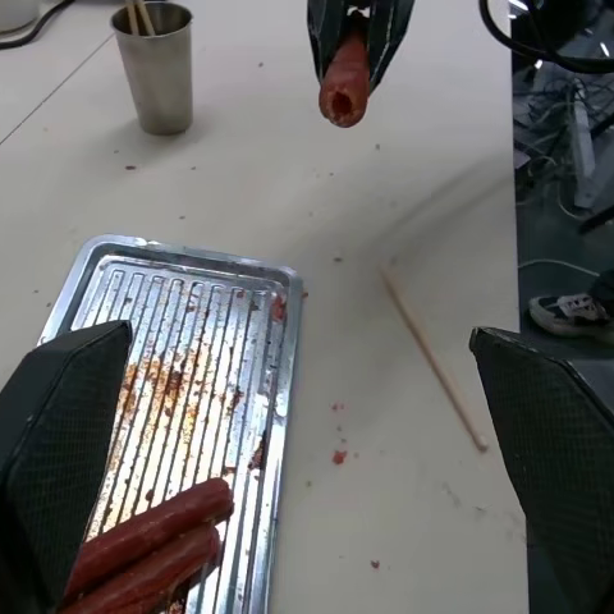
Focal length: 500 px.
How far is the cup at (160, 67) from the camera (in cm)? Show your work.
Actual size ≈ 5.0 cm
Edges: (124, 68), (190, 67)
Size in the image = √((190 − 124)² + (68 − 67)²) = 66 px
Distance from the camera = focal length × actual size ÷ size in the image = 500 × 5.0 ÷ 66 = 37.9 cm
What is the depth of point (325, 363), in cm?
29.0
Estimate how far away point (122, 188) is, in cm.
37.9
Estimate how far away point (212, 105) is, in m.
0.446
